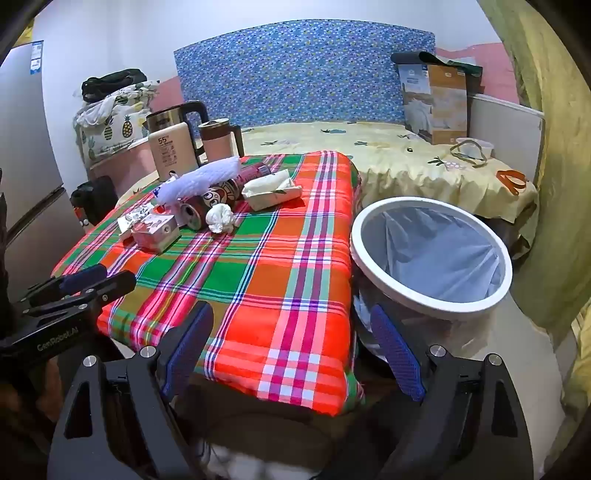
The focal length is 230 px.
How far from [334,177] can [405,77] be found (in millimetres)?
1279

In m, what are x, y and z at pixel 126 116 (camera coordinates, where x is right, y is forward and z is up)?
(-0.901, 0.869, 0.716)

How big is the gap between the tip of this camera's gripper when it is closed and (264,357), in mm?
69

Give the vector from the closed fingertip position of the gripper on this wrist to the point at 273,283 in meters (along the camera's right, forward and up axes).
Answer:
(-0.017, 0.105, -0.002)

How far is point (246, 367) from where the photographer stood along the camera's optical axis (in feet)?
0.528

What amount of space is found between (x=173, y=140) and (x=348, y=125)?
1.174m

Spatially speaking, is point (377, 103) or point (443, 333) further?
point (377, 103)

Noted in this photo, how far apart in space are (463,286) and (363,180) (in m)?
0.483

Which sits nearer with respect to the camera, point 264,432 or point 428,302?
point 428,302

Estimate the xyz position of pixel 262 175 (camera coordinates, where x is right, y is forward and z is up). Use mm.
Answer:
(-49, 409, 130)

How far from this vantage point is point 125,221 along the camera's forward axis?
34.5cm

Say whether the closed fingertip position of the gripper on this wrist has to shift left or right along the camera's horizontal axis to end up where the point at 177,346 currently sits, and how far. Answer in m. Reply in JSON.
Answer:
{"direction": "left", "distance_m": 0.044}

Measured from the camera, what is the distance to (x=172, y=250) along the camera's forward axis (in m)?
0.300

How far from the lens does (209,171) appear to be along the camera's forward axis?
336 mm

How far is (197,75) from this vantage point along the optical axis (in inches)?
48.97

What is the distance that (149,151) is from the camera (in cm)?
105.1

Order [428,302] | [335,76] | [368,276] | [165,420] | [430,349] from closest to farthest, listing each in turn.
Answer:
[165,420]
[430,349]
[428,302]
[368,276]
[335,76]

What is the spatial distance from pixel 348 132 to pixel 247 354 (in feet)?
4.432

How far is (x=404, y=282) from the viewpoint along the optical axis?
1.266 ft

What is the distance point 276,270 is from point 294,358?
106mm

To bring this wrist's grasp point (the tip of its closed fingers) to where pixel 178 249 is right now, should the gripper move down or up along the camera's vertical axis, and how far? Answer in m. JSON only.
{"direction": "up", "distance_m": 0.032}

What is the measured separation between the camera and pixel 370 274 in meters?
0.227

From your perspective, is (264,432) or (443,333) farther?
(264,432)

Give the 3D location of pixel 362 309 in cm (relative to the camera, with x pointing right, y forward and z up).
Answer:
(9.2, 26.4, -7.9)

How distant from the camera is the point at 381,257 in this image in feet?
1.244

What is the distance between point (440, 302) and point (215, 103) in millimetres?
1780

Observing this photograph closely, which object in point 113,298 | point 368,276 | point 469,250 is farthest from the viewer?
point 469,250
